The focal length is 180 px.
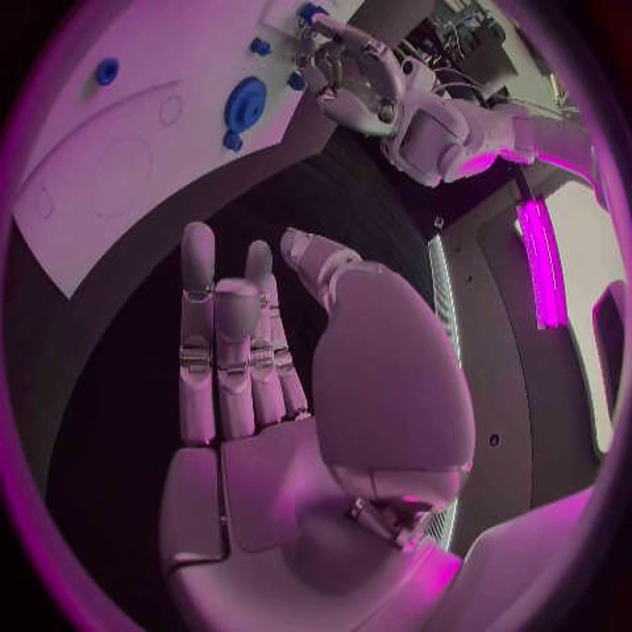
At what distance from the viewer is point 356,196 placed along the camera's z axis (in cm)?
112.0

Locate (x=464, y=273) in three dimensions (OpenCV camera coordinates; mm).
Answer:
(1461, -320, 1291)

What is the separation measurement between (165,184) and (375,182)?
168.3cm

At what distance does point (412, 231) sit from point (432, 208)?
1.595 ft

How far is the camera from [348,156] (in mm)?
1233

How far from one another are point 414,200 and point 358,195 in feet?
3.40

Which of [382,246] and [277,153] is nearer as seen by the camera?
[277,153]

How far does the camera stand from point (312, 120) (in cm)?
33.4

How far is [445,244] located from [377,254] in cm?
125.4

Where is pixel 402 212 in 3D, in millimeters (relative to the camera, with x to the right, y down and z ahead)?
(923, -828, 1531)

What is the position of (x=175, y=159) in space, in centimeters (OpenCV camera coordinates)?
(-14.2, -13.1, 12.6)

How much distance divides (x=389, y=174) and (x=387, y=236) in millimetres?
865

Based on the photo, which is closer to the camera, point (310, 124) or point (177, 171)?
point (177, 171)

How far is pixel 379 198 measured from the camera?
4.346 feet

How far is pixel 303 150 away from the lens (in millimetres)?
440

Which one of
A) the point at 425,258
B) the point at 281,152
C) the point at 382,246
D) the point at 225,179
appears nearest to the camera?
the point at 225,179

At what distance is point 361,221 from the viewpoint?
1.07 metres

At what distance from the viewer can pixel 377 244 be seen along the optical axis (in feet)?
3.65

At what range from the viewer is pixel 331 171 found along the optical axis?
103.7 cm

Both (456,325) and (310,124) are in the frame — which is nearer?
(310,124)

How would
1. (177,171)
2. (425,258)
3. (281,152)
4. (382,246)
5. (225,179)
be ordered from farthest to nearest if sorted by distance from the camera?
(425,258) → (382,246) → (281,152) → (225,179) → (177,171)

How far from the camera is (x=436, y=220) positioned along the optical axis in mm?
1693

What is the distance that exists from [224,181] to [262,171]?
0.13m
